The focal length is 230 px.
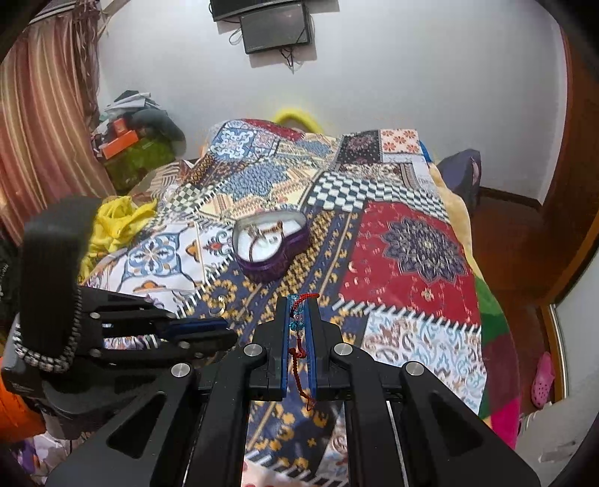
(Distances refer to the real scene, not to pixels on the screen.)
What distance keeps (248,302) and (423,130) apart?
1.446 m

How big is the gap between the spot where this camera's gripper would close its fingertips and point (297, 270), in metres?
0.132

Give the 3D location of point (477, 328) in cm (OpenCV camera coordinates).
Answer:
(18.0, 7.8, 16.1)

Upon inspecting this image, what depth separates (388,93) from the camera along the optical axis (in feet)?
3.394

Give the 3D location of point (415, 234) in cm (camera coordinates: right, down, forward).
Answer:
(15.5, -1.7, 26.2)

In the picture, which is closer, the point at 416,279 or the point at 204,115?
the point at 416,279

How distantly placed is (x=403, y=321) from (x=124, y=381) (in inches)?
8.31

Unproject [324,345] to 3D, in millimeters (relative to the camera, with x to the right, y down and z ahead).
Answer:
(12, 37, 81)

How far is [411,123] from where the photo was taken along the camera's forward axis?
1.109 m

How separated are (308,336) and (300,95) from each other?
145.5 cm

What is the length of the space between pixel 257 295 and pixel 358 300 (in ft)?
0.344

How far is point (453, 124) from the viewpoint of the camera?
1.011 meters

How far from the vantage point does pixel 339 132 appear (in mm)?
1292

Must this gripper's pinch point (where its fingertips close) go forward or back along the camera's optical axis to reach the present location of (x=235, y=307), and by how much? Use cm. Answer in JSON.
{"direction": "forward", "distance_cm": 10.5}

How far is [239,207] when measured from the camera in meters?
0.364

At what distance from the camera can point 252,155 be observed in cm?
62.8

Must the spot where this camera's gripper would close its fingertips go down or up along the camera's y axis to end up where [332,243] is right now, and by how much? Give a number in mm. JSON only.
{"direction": "up", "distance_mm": 42}

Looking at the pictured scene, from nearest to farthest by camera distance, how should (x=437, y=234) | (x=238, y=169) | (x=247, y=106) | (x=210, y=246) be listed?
(x=437, y=234)
(x=210, y=246)
(x=238, y=169)
(x=247, y=106)

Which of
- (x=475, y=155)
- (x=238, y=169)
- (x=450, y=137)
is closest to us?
(x=238, y=169)

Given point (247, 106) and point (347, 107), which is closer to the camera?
point (347, 107)

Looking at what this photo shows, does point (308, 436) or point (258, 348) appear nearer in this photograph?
point (258, 348)

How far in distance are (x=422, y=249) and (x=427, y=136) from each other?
4.326ft

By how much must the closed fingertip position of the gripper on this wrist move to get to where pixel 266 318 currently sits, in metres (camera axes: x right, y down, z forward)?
(-0.026, 0.032, 0.087)

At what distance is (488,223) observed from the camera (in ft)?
3.480

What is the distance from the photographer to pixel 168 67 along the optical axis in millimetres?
1113

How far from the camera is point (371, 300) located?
0.205m

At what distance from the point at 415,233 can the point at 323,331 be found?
230 mm
